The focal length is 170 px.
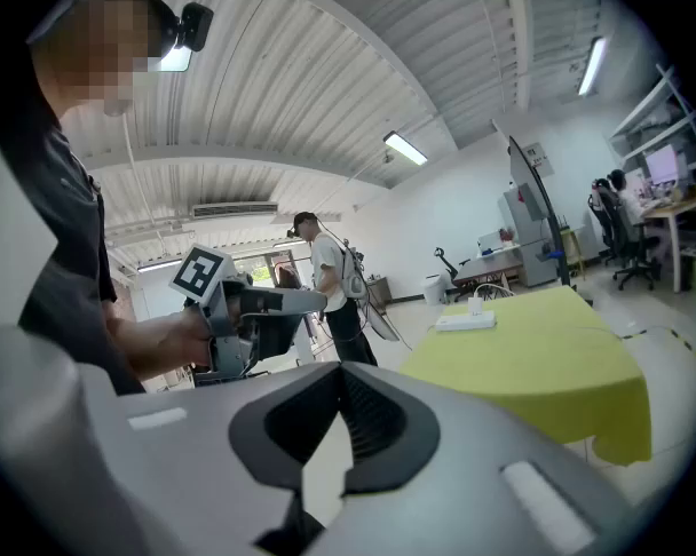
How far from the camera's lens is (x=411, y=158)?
2262 millimetres

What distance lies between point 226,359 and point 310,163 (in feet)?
8.930

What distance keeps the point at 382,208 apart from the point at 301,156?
2416 mm

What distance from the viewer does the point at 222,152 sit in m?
1.368

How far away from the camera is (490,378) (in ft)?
0.960

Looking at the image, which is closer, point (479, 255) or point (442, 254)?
point (479, 255)

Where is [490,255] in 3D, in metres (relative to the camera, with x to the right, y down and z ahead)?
(1.773, -0.275, 1.793)

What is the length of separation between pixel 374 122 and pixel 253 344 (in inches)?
108.93

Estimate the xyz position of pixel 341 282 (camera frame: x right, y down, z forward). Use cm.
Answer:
(-4.5, 2.9, 122.8)

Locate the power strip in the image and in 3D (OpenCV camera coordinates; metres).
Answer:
[464,322], at (0.416, 0.158, 0.544)

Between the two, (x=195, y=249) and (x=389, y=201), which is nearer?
(x=195, y=249)

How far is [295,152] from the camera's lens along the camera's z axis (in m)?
1.991

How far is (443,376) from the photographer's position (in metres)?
0.371

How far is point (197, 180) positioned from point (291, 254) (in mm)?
3485

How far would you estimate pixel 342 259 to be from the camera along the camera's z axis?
125.7 centimetres

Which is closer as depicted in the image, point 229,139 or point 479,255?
point 229,139

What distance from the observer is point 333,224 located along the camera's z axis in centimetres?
517.6

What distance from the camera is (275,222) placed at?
3.613 m
